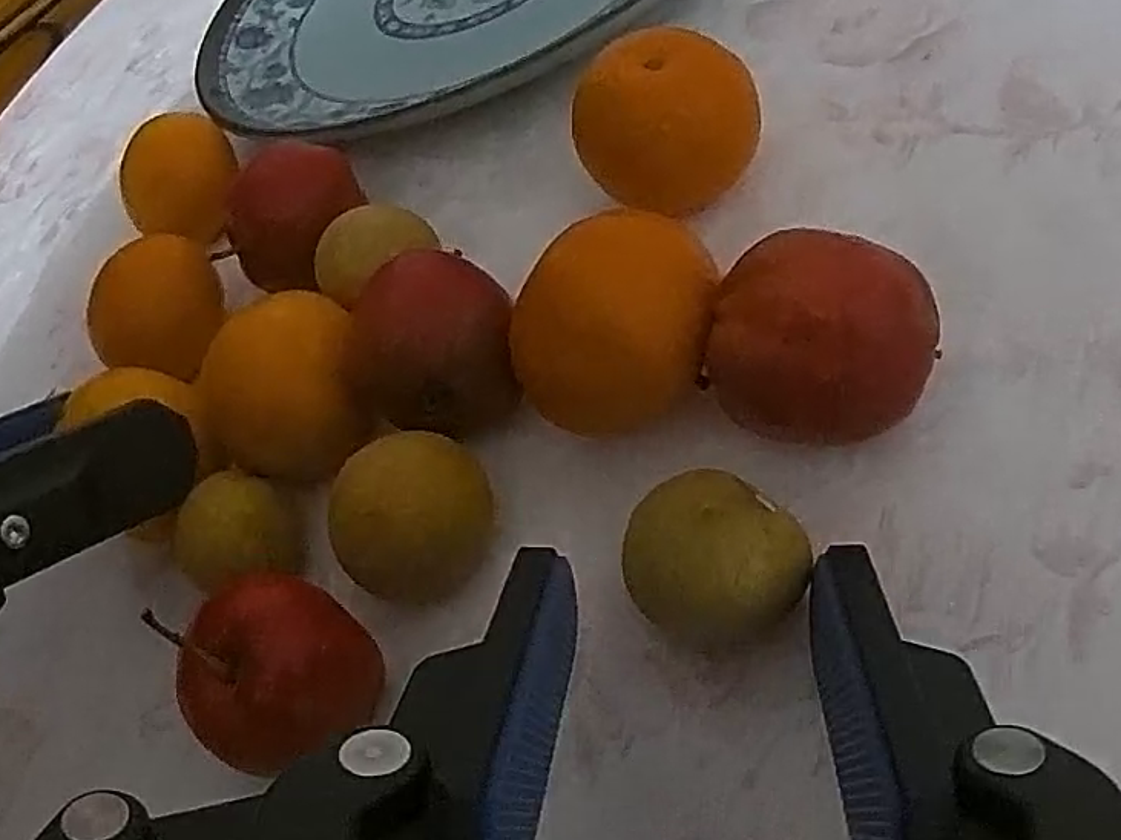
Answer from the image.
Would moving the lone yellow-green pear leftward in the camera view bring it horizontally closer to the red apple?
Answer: Yes.
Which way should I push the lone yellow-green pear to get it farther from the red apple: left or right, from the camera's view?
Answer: Right.
